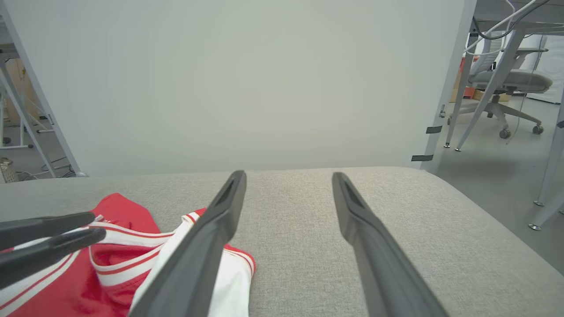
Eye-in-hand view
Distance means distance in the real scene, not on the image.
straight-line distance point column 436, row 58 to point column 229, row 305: 692 millimeters
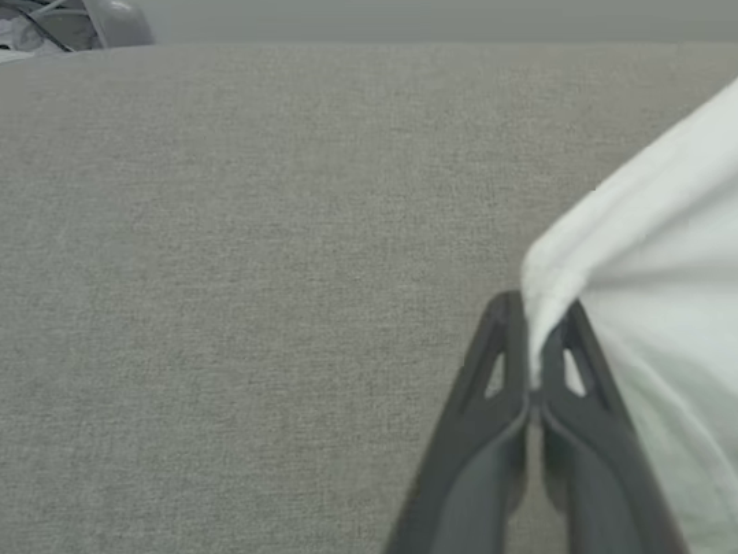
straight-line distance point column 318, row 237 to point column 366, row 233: 21 millimeters
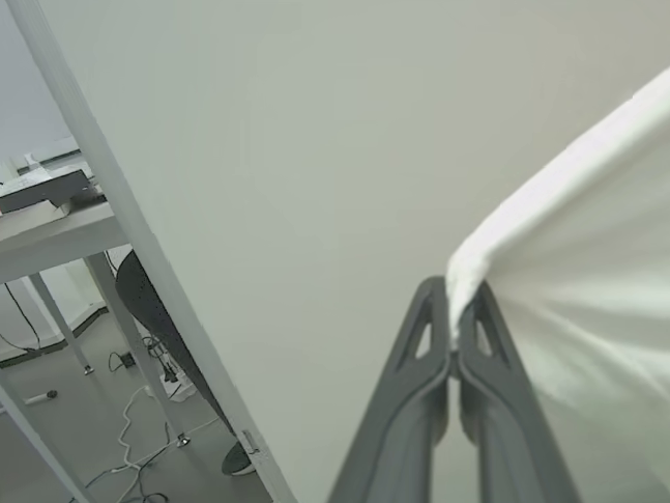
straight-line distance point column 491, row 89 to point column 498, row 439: 458 millimeters
